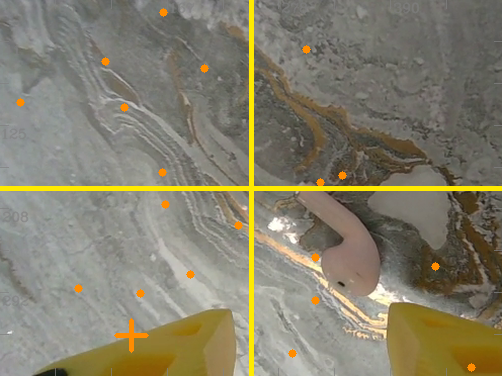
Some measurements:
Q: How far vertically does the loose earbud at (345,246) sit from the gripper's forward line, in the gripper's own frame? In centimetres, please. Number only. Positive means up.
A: 1.2
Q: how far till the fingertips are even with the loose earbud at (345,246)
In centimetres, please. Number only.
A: 1.4
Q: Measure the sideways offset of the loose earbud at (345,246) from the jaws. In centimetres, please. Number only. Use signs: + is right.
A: 0.9
